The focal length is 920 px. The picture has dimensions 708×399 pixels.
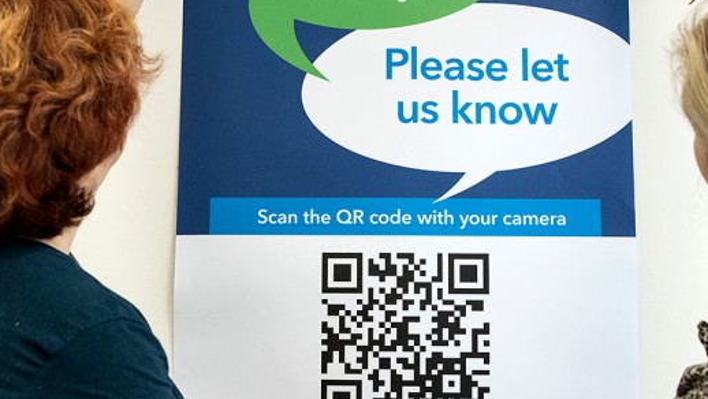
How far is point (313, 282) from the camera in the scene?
152 cm

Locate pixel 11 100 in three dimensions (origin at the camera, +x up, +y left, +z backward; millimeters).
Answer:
(98, 336, -922)

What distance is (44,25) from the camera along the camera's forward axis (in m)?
0.97

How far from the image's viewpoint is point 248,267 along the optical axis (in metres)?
1.53

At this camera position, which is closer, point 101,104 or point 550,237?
point 101,104

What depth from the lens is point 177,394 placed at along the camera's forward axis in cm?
116

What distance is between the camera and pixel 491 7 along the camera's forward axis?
1.51 m

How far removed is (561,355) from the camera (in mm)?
1476

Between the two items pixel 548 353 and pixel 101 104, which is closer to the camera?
pixel 101 104

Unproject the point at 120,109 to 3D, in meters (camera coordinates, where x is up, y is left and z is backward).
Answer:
(0.10, 0.25, -1.02)

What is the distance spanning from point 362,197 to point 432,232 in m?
0.13

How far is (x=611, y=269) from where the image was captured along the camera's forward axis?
1.47 m

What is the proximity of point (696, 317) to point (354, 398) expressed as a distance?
0.58m

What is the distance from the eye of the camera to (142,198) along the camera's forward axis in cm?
158

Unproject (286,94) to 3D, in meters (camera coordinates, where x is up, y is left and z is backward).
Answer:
(0.18, 0.11, -1.54)

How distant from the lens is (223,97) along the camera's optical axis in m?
1.55

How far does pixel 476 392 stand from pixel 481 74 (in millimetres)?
520

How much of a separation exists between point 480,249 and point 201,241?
1.51 ft

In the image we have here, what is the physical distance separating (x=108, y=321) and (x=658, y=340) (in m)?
0.93

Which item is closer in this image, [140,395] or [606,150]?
[140,395]

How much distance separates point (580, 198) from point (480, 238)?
0.18 m
